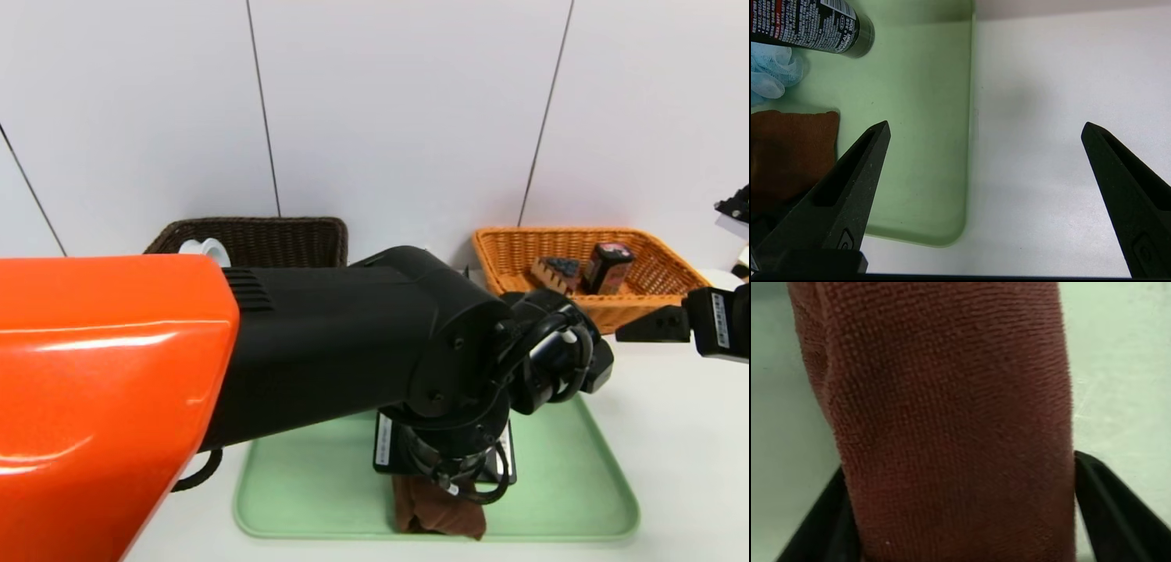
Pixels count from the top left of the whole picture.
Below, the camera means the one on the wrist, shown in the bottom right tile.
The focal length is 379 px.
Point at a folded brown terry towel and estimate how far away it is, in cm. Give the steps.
Pixel: (953, 468)
Opposite edges: (845, 475), (1072, 448)
Apparent size = √((1072 - 845)² + (475 - 448)²) = 229 px
Physical size ≈ 6.1 cm
Distance from the camera = focal length · physical size / apparent size = 379 · 6.1 / 229 = 10.1 cm
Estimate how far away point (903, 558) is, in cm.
9.7
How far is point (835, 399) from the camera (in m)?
0.086
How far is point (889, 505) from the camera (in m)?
0.093
